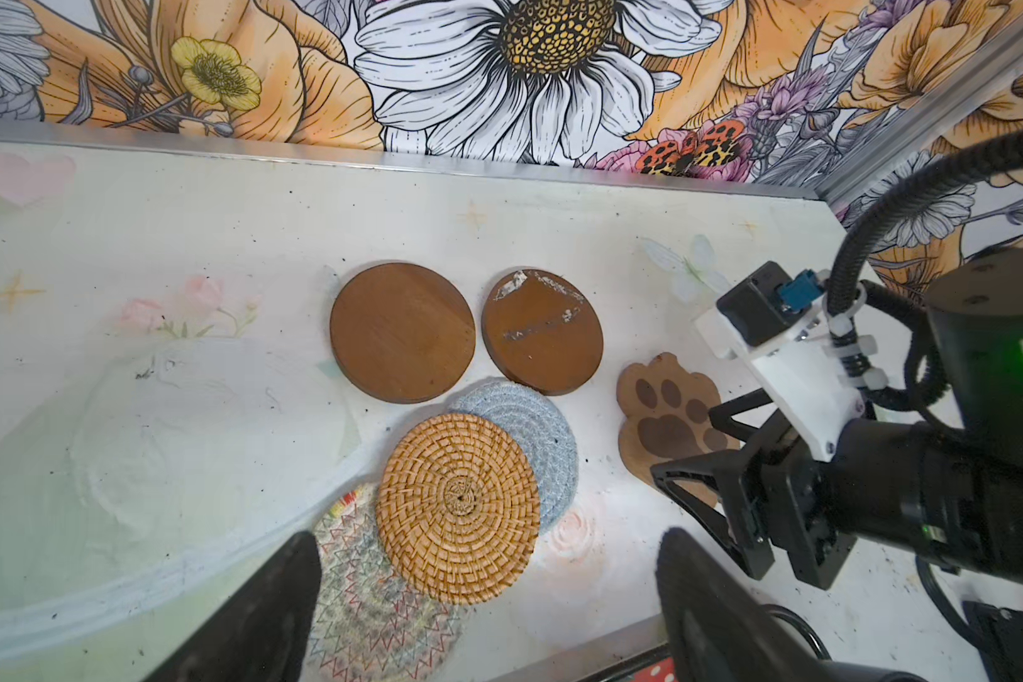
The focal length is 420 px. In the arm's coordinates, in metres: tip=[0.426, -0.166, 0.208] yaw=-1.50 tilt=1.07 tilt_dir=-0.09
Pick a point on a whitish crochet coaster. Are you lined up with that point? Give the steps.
Whitish crochet coaster: pixel (373, 632)
Spot straight below the gripper: (394, 595)
Error right in the image ≈ -0.010 m
Error up in the image ≈ -0.016 m
Image right, in the arm's axes = (cos(yaw), sin(yaw)) = (cos(-1.50), sin(-1.50)) = (0.071, -0.997)
Image up, in the arm's axes = (-sin(yaw), cos(yaw)) = (0.997, 0.071)
Move = error right × image right + error up × image up = -0.010 × (0.071, -0.997) + (-0.016) × (0.997, 0.071) = (-0.017, 0.009) m
Target = tip + move = (0.426, -0.166) + (-0.017, 0.009) = (0.409, -0.157) m
Length of the move = √((-0.017)² + 0.009²) = 0.019 m
Lined up (within 0.02 m)? 0.019 < 0.02, so yes
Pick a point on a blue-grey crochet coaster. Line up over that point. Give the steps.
Blue-grey crochet coaster: pixel (549, 441)
Spot straight below the gripper: (394, 595)
Error right in the image ≈ 0.104 m
Error up in the image ≈ 0.093 m
Image right, in the arm's axes = (cos(yaw), sin(yaw)) = (cos(-1.50), sin(-1.50)) = (0.071, -0.997)
Image up, in the arm's axes = (-sin(yaw), cos(yaw)) = (0.997, 0.071)
Move = error right × image right + error up × image up = 0.104 × (0.071, -0.997) + 0.093 × (0.997, 0.071) = (0.100, -0.097) m
Target = tip + move = (0.426, -0.166) + (0.100, -0.097) = (0.526, -0.263) m
Length of the move = √(0.100² + (-0.097)²) = 0.139 m
Lined up already (within 0.02 m)? 0.139 ≥ 0.02, so no
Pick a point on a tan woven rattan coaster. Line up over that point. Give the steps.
Tan woven rattan coaster: pixel (458, 507)
Spot straight below the gripper: (394, 595)
Error right in the image ≈ 0.033 m
Error up in the image ≈ 0.045 m
Image right, in the arm's axes = (cos(yaw), sin(yaw)) = (cos(-1.50), sin(-1.50)) = (0.071, -0.997)
Image up, in the arm's axes = (-sin(yaw), cos(yaw)) = (0.997, 0.071)
Move = error right × image right + error up × image up = 0.033 × (0.071, -0.997) + 0.045 × (0.997, 0.071) = (0.047, -0.030) m
Target = tip + move = (0.426, -0.166) + (0.047, -0.030) = (0.473, -0.196) m
Length of the move = √(0.047² + (-0.030)²) = 0.056 m
Lined up already (within 0.02 m)? 0.056 ≥ 0.02, so no
